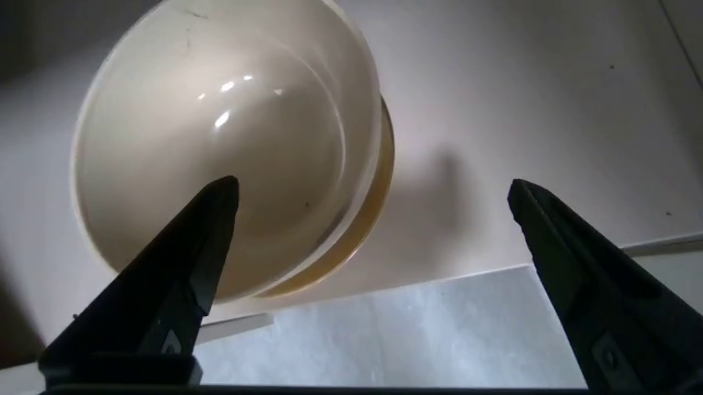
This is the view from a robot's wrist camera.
Prompt: What is the Euclidean distance between point (137, 181) and point (600, 151), in meters?
Response: 0.244 m

Prompt: 0.082 m — is point (593, 108) closer than that to the camera?
Response: No

Prompt: Tell me how far into the scene point (543, 56) sits, measured from the camera. I need it in meters.
Response: 0.202 m

Prompt: Camera-to-point (408, 79) range, in meters?
Response: 0.221 m

Prompt: how far point (653, 23) from point (408, 79)
I need it in meters.
Response: 0.128 m

Prompt: i need the depth for point (600, 151)
I need it in meters.
Response: 0.188 m

Prompt: Tell me the distance from the viewpoint to point (137, 181). I need it in meters.
Response: 0.188 m

Prompt: Estimate the camera's range to point (653, 23). I need it in meters.
Response: 0.185 m

